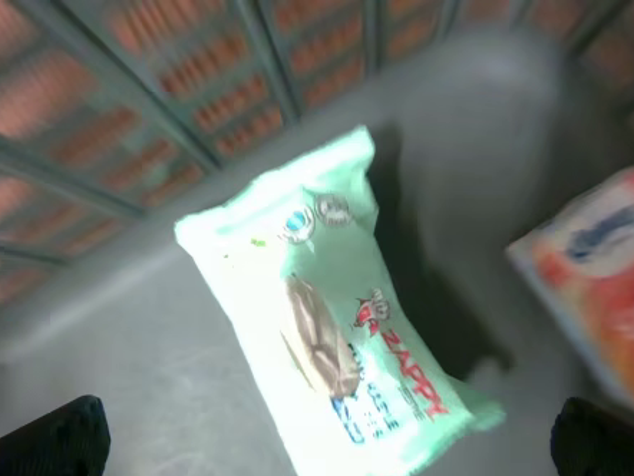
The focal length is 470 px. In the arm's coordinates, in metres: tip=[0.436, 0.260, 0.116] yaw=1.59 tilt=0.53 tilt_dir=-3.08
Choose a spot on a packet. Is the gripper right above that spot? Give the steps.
Packet: pixel (372, 413)
Spot straight below the gripper: (329, 375)
Offset right in the image ≈ 0.014 m
Offset up in the image ≈ -0.012 m
Image right, in the arm's axes = (cos(yaw), sin(yaw)) = (cos(1.59), sin(1.59)) = (-0.019, 1.000)
Image up, in the arm's axes = (-sin(yaw), cos(yaw)) = (-1.000, -0.019)
Move = offset right × image right + offset up × image up = 0.014 × (-0.019, 1.000) + (-0.012) × (-1.000, -0.019) = (0.012, 0.014) m
Goal = tip + move = (0.436, 0.260) + (0.012, 0.014) = (0.448, 0.274) m
Length of the move = √(0.012² + 0.014²) = 0.018 m
Lined up (within 0.02 m)? 0.018 < 0.02, so yes
